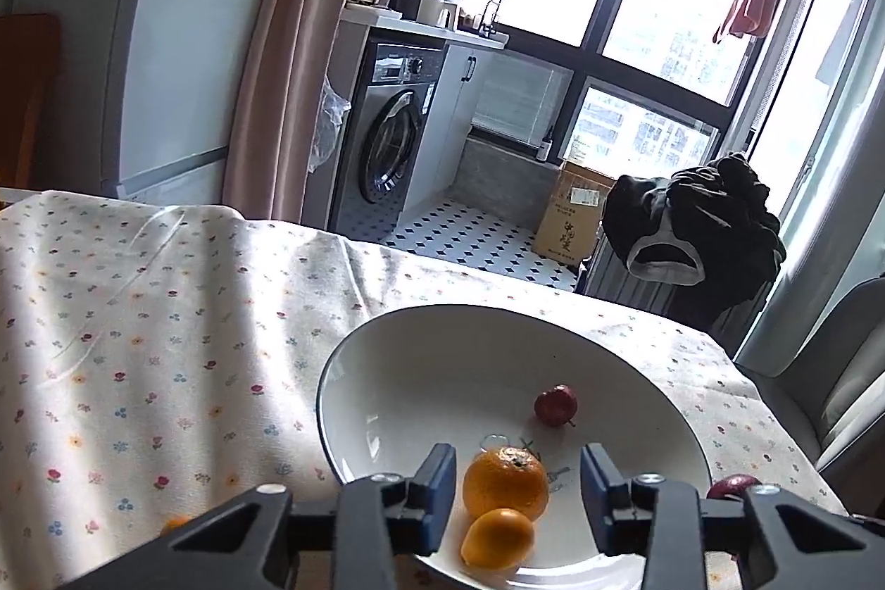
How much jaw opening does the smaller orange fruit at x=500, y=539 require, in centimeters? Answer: 2.8 centimeters
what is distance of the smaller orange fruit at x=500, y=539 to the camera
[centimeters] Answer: 19.2 centimeters
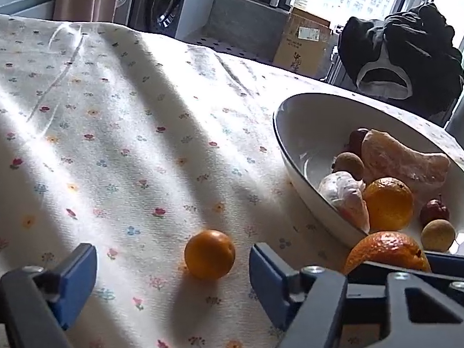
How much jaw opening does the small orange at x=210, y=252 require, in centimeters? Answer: 2.5 centimeters
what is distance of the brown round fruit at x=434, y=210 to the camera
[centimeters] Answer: 25.9 centimeters
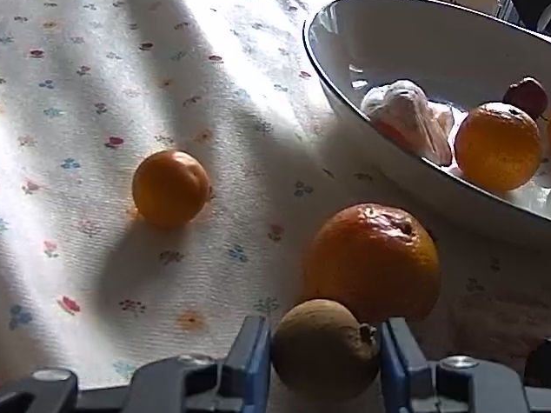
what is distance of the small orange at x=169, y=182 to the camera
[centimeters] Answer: 20.1 centimeters
